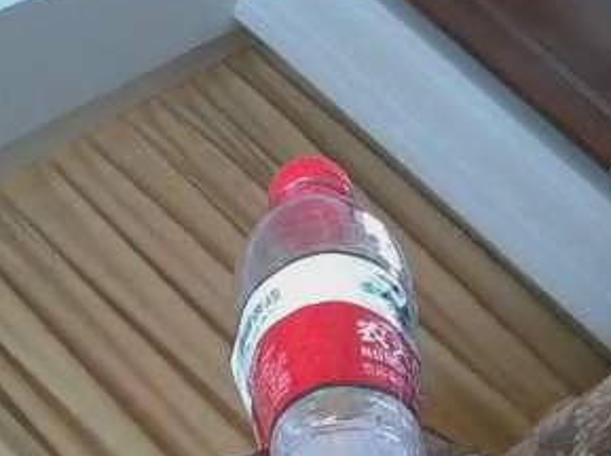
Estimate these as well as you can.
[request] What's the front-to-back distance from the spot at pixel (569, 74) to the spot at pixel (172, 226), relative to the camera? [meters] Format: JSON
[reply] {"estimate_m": 0.55}
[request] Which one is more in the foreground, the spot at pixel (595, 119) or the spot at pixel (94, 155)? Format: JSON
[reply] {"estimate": "spot at pixel (595, 119)"}
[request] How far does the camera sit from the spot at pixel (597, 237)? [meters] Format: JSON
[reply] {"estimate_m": 2.31}
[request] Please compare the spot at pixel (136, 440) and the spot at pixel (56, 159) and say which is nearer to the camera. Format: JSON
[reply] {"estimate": "spot at pixel (136, 440)"}
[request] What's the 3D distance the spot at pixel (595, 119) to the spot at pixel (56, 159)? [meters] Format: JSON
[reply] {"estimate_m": 1.71}
